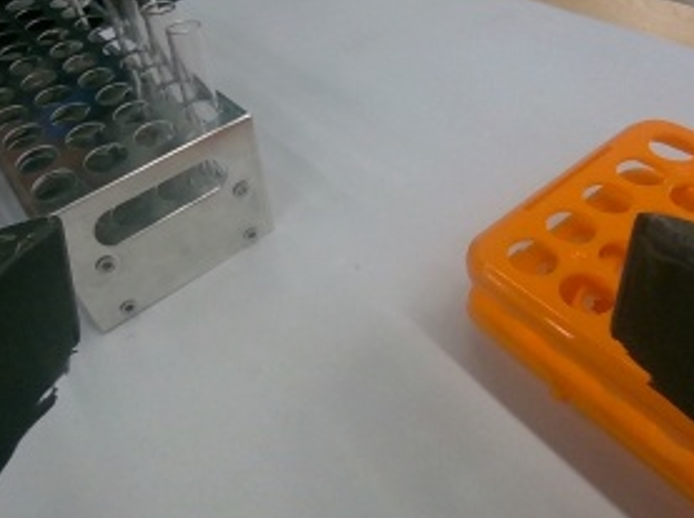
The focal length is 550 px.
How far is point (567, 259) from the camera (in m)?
0.20
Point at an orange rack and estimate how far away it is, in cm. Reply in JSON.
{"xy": [547, 256], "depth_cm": 19.9}
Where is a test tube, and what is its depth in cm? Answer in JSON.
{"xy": [194, 73], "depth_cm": 23.3}
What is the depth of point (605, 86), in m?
0.34
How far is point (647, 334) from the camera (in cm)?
8.1
